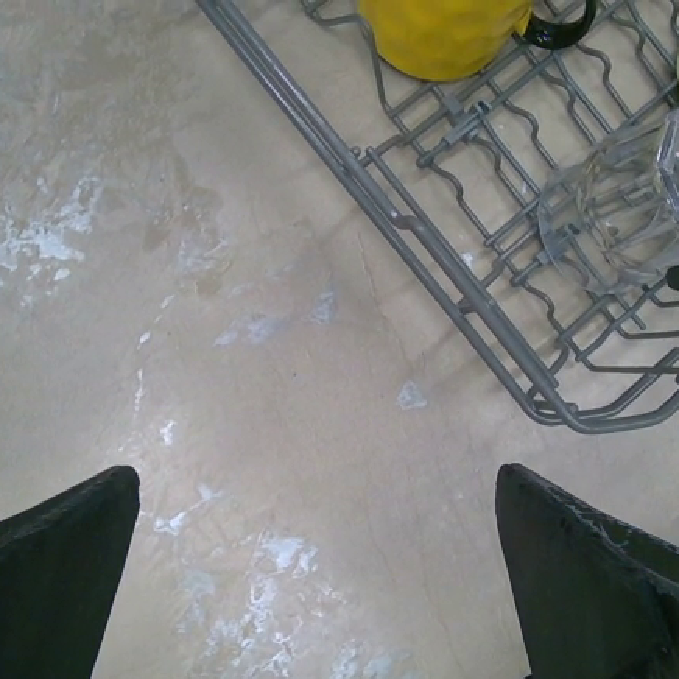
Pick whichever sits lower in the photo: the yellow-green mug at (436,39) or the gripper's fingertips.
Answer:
The gripper's fingertips.
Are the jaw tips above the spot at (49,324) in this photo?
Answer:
No.
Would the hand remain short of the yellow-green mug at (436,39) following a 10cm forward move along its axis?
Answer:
Yes.
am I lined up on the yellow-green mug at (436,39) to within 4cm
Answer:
No.
